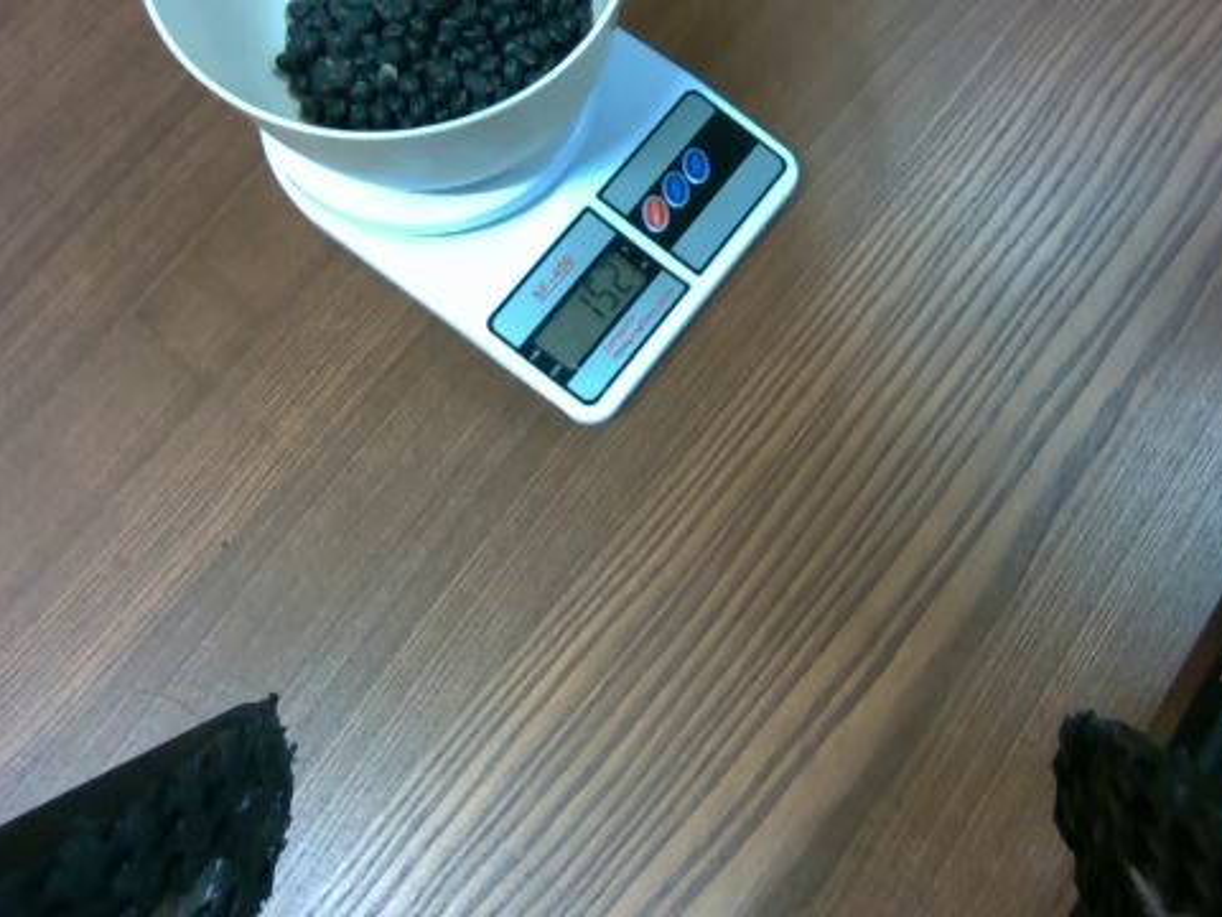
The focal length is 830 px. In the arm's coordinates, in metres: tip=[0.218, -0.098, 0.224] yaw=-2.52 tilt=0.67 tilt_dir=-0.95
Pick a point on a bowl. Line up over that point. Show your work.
Bowl: at (454, 161)
Where the gripper would land: (683, 675)
Gap right in the picture ≈ -0.082 m
Gap up in the picture ≈ 0.173 m
Picture right, in the arm's axes = (cos(yaw), sin(yaw)) = (cos(-2.52), sin(-2.52)) = (-0.813, -0.582)
Picture up, in the arm's axes = (-sin(yaw), cos(yaw)) = (0.582, -0.813)
Move = gap right · picture right + gap up · picture up = -0.082 · (-0.813, -0.582) + 0.173 · (0.582, -0.813) = (0.167, -0.093) m
Goal = tip + move = (0.218, -0.098) + (0.167, -0.093) = (0.385, -0.191) m
Length of the move = √(0.167² + (-0.093)²) = 0.191 m
Lined up before the move (within 0.02 m)? 0.191 ≥ 0.02, so no
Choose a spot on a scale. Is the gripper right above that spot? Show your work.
Scale: at (568, 258)
Where the gripper would land: (683, 675)
Gap right in the picture ≈ -0.049 m
Gap up in the picture ≈ 0.165 m
Picture right, in the arm's axes = (cos(yaw), sin(yaw)) = (cos(-2.52), sin(-2.52)) = (-0.813, -0.582)
Picture up, in the arm's axes = (-sin(yaw), cos(yaw)) = (0.582, -0.813)
Move = gap right · picture right + gap up · picture up = -0.049 · (-0.813, -0.582) + 0.165 · (0.582, -0.813) = (0.136, -0.106) m
Goal = tip + move = (0.218, -0.098) + (0.136, -0.106) = (0.354, -0.204) m
Length of the move = √(0.136² + (-0.106)²) = 0.172 m
Lined up (within 0.02 m)? 0.172 ≥ 0.02, so no
